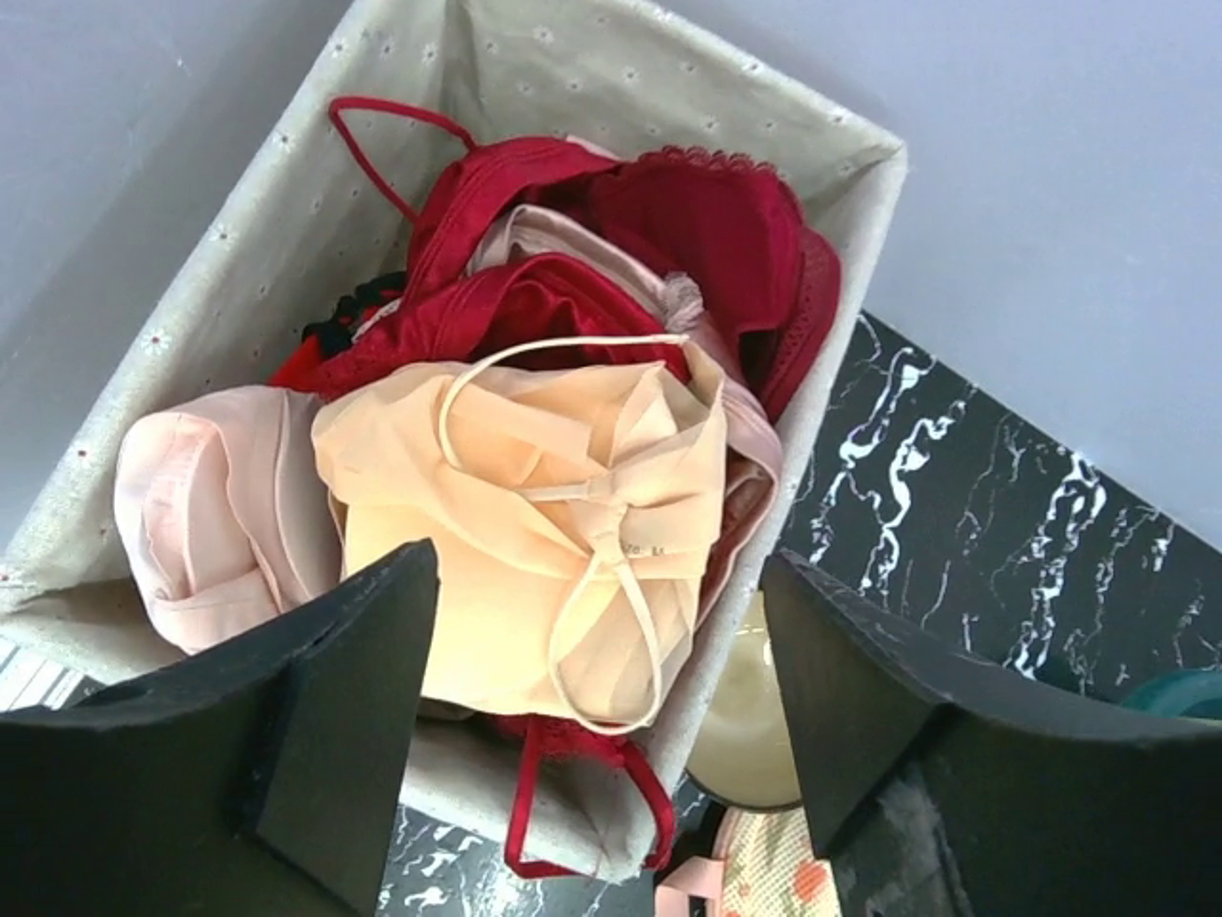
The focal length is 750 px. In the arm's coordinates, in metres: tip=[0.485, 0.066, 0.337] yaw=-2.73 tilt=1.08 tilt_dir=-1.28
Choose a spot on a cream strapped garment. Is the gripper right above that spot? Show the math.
Cream strapped garment: at (562, 491)
Where the gripper would land: (527, 585)
Offset right in the picture ≈ 0.010 m
Offset up in the picture ≈ 0.033 m
Picture right, in the arm's axes = (cos(yaw), sin(yaw)) = (cos(-2.73), sin(-2.73)) = (-0.916, -0.400)
Picture up, in the arm's axes = (-sin(yaw), cos(yaw)) = (0.400, -0.916)
Move = offset right × picture right + offset up × picture up = 0.010 × (-0.916, -0.400) + 0.033 × (0.400, -0.916) = (0.004, -0.034) m
New position = tip + move = (0.485, 0.066) + (0.004, -0.034) = (0.489, 0.032) m
Length of the move = √(0.004² + (-0.034)²) = 0.034 m
Lined up (within 0.02 m)? 0.034 ≥ 0.02, so no
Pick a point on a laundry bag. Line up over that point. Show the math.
Laundry bag: at (617, 75)
Where the gripper would land: (527, 585)
Offset right in the picture ≈ 0.044 m
Offset up in the picture ≈ 0.260 m
Picture right, in the arm's axes = (cos(yaw), sin(yaw)) = (cos(-2.73), sin(-2.73)) = (-0.916, -0.400)
Picture up, in the arm's axes = (-sin(yaw), cos(yaw)) = (0.400, -0.916)
Move = offset right × picture right + offset up × picture up = 0.044 × (-0.916, -0.400) + 0.260 × (0.400, -0.916) = (0.064, -0.256) m
New position = tip + move = (0.485, 0.066) + (0.064, -0.256) = (0.549, -0.190) m
Length of the move = √(0.064² + (-0.256)²) = 0.264 m
Lined up to begin with (within 0.02 m)? 0.264 ≥ 0.02, so no
